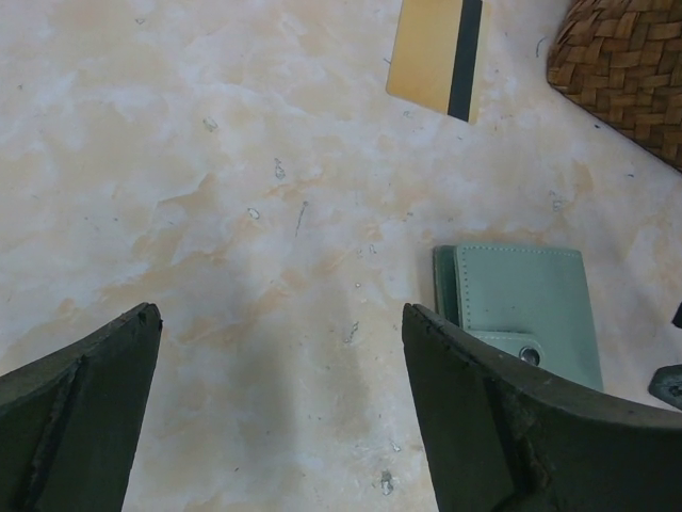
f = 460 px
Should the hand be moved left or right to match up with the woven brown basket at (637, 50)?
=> Right.
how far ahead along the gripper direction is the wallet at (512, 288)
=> 4.0 centimeters.
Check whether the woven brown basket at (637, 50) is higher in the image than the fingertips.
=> Yep.
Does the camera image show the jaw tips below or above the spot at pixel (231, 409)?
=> Above.
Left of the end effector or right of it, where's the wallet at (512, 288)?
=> Right.
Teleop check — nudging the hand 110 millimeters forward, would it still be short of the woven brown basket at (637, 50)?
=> Yep.
